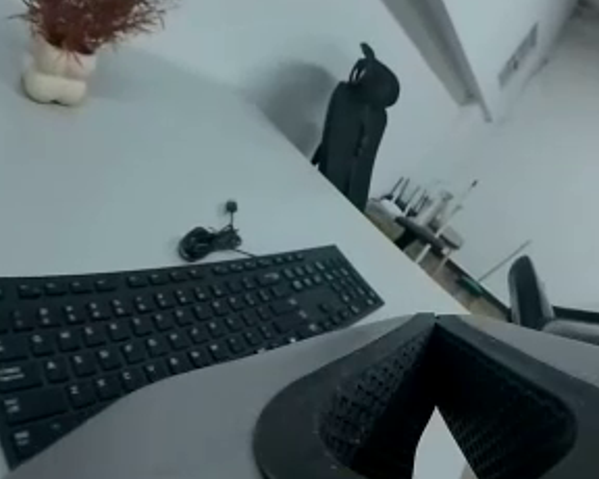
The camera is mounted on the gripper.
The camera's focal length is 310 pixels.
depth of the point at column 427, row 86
161.2 cm from the camera.
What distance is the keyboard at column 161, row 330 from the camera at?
Its depth is about 27.7 cm.
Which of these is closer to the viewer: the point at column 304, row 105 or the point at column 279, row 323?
I'd say the point at column 279, row 323.
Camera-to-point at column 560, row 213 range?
Somewhere near 217.9 cm.
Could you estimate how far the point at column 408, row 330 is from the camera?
That's 10.1 cm.
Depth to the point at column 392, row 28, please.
110.6 cm or so.
